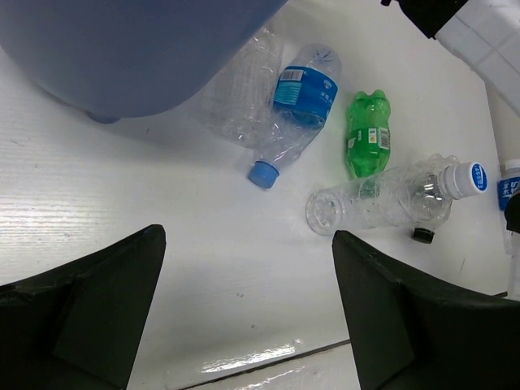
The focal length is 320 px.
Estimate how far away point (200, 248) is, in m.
0.35
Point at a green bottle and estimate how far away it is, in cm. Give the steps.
Position in the image: (367, 153)
Edges: (347, 133), (389, 133)
Size in the image = 389 - 347 = 42 px
Actual size ≈ 5.9 cm
Distance from the camera = focal length * actual size / size in the image = 320 * 5.9 / 42 = 45.0 cm
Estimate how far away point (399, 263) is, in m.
0.10
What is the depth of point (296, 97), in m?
0.41
